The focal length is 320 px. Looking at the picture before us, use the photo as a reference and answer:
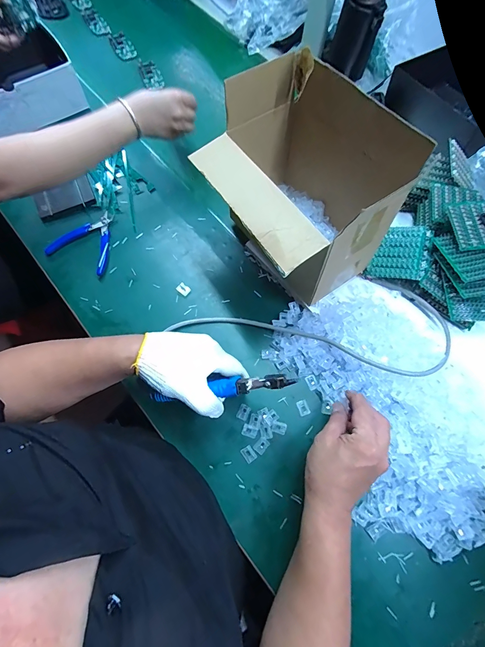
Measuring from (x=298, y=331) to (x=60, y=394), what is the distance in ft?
1.104

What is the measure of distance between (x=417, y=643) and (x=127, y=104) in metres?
0.814

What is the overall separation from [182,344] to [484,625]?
0.507 m

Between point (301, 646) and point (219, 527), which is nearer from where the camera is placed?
point (301, 646)

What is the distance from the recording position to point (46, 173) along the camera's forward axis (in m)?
0.471

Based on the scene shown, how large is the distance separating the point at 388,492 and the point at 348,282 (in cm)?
32.1

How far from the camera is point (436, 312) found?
52.8 centimetres

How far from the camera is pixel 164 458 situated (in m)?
0.405

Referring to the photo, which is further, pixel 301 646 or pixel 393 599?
pixel 393 599

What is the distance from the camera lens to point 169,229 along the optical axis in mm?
585

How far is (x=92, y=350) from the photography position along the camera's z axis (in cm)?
38.6

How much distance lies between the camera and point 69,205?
573 millimetres

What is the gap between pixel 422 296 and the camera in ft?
1.751

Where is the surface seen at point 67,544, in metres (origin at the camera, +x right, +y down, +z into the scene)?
(-0.118, 0.149, 0.217)

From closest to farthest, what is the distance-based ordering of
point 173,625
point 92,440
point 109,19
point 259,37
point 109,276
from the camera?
1. point 173,625
2. point 92,440
3. point 109,276
4. point 259,37
5. point 109,19

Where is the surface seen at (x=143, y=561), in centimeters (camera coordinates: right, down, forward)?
(-7.9, 19.0, 25.8)

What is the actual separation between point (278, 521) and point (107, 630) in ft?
0.877

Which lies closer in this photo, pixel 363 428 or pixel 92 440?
pixel 92 440

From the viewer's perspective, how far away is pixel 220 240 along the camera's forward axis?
57.8cm

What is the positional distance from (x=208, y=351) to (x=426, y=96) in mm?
707

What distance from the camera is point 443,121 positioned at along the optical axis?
2.165 ft

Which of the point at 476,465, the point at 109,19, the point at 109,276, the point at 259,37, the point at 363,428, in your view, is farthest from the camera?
the point at 109,19

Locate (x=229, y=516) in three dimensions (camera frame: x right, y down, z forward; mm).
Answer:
(-17, 257, 431)
